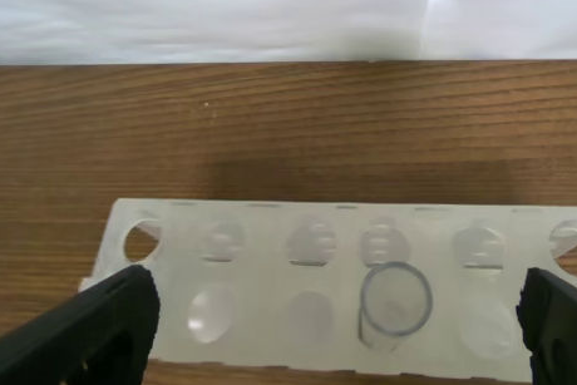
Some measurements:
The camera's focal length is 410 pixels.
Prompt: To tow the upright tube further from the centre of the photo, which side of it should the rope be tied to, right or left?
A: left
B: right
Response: B

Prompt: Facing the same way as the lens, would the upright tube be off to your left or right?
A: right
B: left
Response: A

